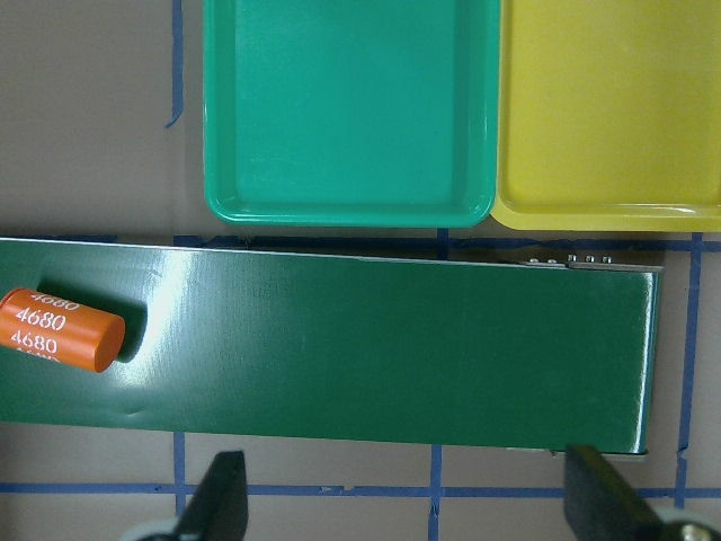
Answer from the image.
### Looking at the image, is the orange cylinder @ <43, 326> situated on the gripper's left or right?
Left.

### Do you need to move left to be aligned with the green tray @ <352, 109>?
Yes.

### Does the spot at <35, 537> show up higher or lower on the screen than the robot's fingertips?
Lower.

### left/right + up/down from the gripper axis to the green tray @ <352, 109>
0.023 metres to the left; 0.166 metres up.

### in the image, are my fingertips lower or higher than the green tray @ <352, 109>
Lower.

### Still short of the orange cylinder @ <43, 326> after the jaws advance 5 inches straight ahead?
Yes.

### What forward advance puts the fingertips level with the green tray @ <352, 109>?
0.329 metres.

